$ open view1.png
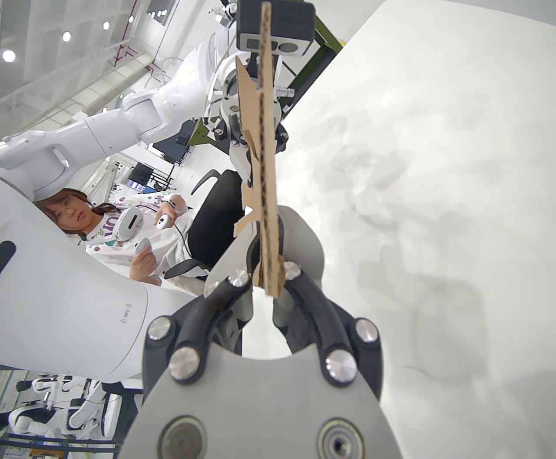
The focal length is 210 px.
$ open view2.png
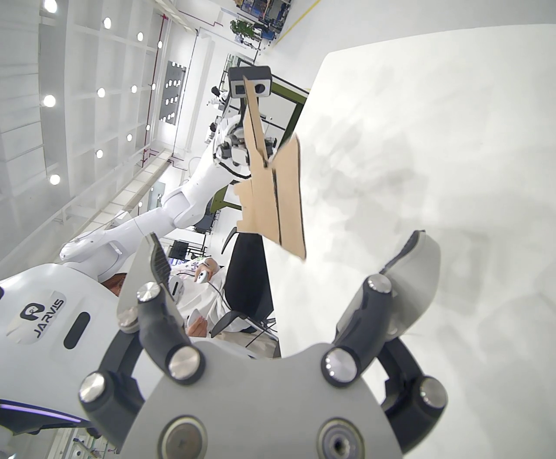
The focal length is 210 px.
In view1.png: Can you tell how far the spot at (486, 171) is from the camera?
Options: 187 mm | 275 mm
187 mm
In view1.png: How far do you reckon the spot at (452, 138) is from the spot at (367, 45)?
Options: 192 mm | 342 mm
342 mm
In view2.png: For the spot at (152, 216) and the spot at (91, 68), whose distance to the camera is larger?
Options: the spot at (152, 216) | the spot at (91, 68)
the spot at (91, 68)
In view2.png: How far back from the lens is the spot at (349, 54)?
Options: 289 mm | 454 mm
454 mm
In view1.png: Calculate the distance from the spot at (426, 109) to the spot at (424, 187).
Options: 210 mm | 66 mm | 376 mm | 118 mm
118 mm
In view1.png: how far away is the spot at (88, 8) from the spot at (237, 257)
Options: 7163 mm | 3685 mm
7163 mm
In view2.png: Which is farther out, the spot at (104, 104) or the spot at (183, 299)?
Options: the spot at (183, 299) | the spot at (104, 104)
the spot at (104, 104)
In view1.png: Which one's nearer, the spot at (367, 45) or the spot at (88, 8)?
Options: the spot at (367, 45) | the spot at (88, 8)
the spot at (367, 45)
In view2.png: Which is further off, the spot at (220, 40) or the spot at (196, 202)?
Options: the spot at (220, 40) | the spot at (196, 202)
the spot at (220, 40)
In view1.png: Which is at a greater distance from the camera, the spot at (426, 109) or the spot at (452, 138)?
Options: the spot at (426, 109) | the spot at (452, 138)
the spot at (426, 109)
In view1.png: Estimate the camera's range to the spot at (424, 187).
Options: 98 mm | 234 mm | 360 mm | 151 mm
234 mm
